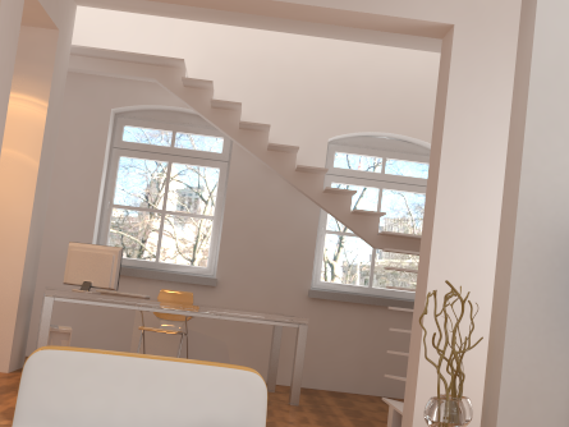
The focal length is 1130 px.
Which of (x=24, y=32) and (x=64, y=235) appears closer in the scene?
(x=24, y=32)

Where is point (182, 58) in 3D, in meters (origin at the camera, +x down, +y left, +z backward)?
(-1.64, 1.08, -11.94)

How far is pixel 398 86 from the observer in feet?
39.4

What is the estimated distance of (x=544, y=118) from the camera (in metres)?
5.54

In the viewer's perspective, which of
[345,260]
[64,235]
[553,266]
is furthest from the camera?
[345,260]

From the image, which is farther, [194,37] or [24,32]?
[194,37]

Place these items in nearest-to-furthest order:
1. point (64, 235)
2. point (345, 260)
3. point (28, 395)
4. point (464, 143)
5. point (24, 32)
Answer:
point (28, 395), point (464, 143), point (24, 32), point (64, 235), point (345, 260)

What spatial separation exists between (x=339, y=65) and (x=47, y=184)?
341cm

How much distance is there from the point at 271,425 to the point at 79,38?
5373 millimetres

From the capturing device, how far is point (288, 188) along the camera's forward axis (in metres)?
11.9

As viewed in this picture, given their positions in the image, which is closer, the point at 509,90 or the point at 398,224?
the point at 509,90

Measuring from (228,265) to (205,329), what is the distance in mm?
693

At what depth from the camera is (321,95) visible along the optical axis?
39.3ft

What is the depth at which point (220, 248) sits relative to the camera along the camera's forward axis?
1183 centimetres

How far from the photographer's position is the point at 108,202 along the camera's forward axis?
1210 centimetres

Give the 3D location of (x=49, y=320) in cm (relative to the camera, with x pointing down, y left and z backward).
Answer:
(87, 192, -942)

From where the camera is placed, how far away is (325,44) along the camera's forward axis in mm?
12005

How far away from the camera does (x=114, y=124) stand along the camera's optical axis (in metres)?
12.2

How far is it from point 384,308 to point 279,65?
9.13 ft

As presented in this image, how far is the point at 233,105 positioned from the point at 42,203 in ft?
6.64

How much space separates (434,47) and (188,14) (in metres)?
2.33

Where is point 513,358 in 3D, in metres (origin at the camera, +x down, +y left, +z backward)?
(0.69, -1.10, -5.46)

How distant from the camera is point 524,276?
5.49 metres
